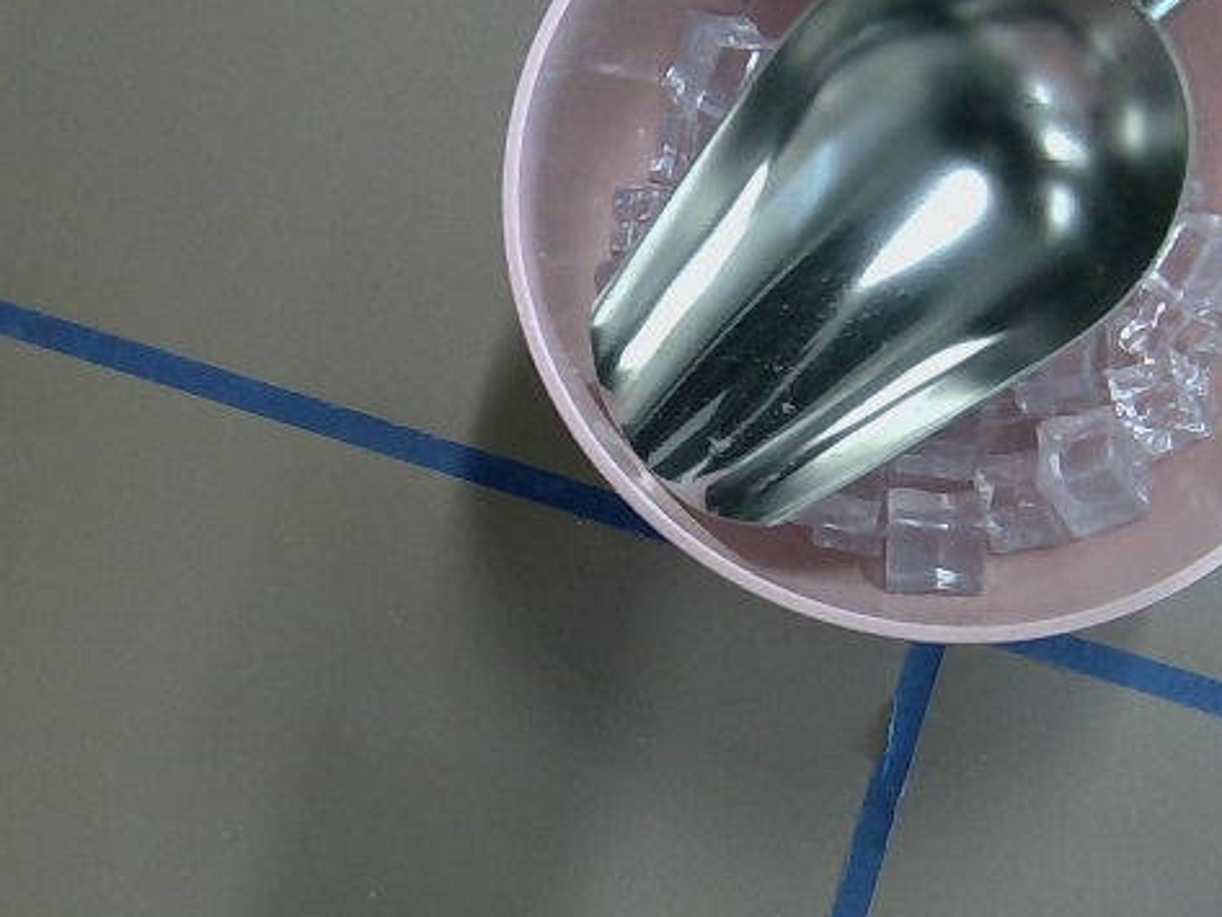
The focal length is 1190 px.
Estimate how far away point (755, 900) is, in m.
0.345
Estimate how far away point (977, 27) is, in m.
0.274
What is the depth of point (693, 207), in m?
0.288
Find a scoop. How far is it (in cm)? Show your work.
Location: (944, 176)
Opposite edges: (801, 20), (1101, 319)
Size in the image = sqrt((1101 - 801)^2 + (319 - 20)^2) = 424 px
True size: about 9.8 cm
Depth = focal length * true size / size in the image = 1190 * 9.8 / 424 = 27.5 cm
